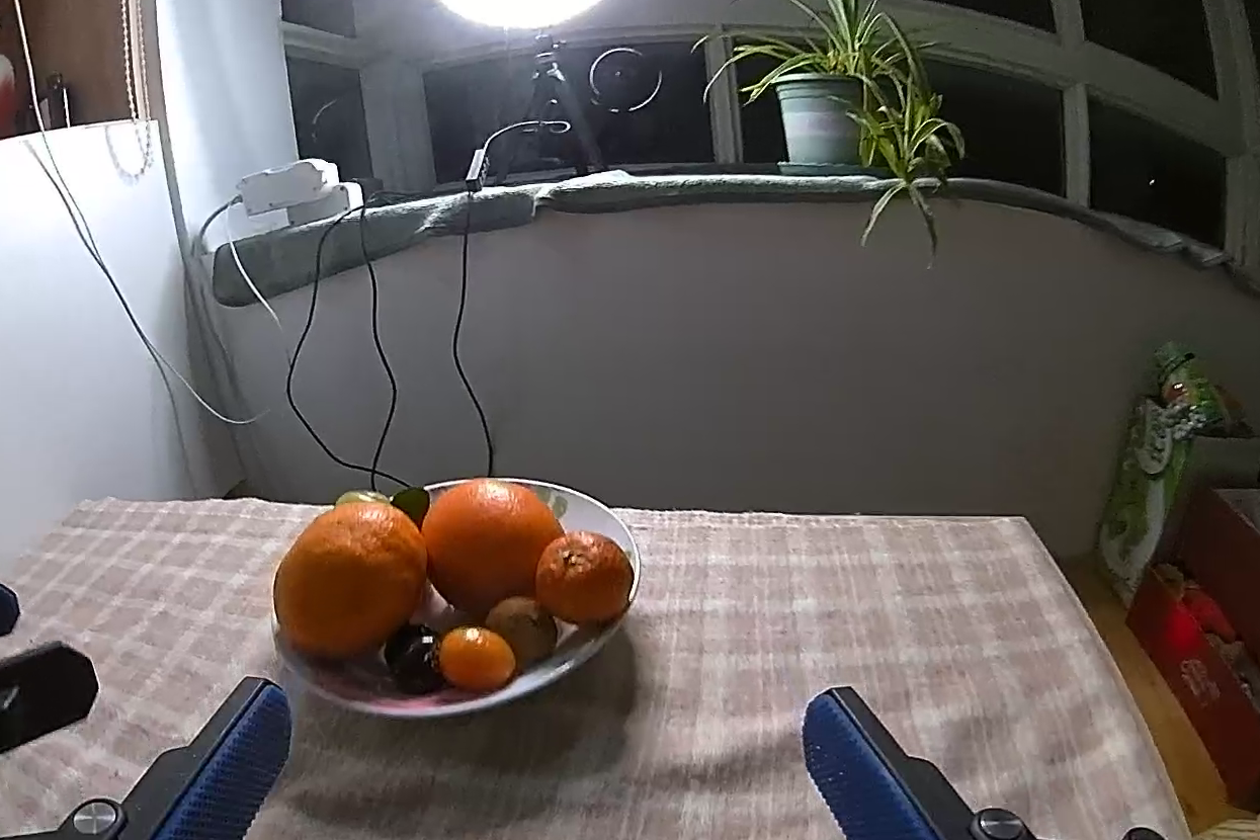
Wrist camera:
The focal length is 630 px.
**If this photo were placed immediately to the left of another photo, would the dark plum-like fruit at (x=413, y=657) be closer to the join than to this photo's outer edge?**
No.

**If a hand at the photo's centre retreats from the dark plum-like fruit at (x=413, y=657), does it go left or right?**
Right.

